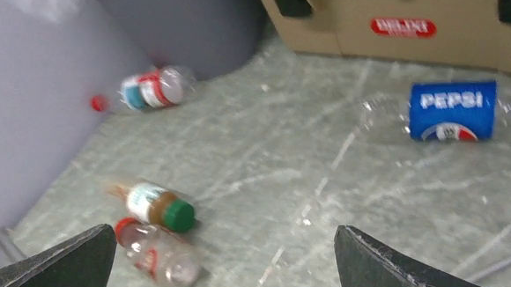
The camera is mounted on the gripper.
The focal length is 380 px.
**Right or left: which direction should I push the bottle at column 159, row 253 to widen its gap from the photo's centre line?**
left

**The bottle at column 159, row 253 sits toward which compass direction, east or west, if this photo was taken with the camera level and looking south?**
east

